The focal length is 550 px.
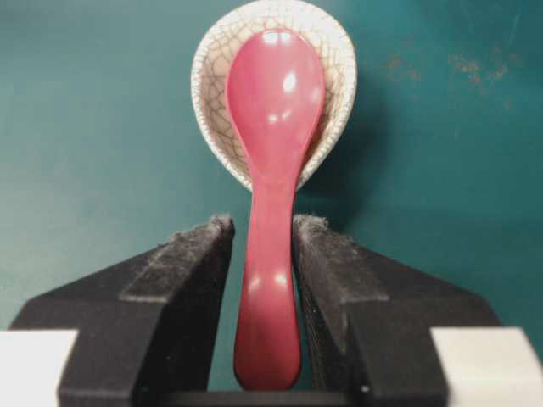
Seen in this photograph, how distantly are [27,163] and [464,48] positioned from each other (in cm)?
19.0

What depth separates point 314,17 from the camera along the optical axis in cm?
21.7

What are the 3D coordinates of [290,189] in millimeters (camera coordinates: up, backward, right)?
(7, -177, 7)

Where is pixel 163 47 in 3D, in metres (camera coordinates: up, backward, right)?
(0.076, -0.254, -0.048)

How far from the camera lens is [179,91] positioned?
23.9cm

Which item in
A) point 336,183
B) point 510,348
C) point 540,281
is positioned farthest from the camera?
point 336,183

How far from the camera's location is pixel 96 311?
8.7 centimetres

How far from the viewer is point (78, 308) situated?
88 millimetres

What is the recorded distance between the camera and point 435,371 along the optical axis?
0.245 feet

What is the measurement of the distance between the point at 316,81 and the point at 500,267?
0.091m

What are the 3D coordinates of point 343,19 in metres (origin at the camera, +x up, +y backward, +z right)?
(0.087, -0.250, 0.034)

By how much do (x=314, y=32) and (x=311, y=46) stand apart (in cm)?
1.3

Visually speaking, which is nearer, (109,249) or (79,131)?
(109,249)

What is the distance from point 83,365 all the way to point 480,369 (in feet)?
0.177

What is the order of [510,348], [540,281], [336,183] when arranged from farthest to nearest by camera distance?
[336,183] > [540,281] > [510,348]

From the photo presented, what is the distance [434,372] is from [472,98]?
0.172 metres

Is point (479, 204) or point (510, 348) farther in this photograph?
point (479, 204)

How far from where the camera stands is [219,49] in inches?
8.48

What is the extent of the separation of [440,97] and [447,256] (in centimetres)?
7.0

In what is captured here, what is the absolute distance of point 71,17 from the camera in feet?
0.888

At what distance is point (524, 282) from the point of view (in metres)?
0.185

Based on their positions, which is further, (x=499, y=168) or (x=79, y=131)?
(x=79, y=131)

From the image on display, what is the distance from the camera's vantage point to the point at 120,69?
25.0 centimetres
